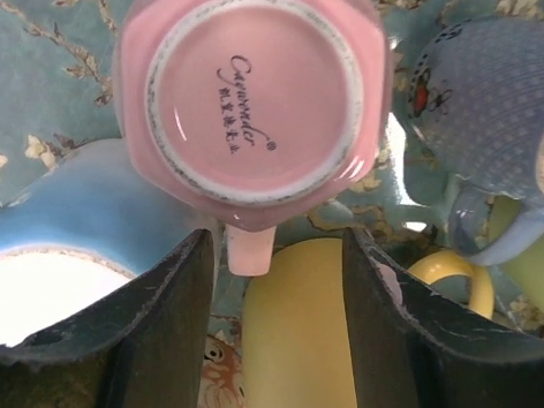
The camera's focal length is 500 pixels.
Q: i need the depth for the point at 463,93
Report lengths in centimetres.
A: 17 centimetres.
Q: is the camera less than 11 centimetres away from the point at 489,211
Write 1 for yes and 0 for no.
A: 0
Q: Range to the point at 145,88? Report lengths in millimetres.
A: 105 millimetres.
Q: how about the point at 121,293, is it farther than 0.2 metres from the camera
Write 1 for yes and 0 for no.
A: 0
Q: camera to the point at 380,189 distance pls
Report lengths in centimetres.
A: 23 centimetres.
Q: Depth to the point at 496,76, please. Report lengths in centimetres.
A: 16 centimetres.
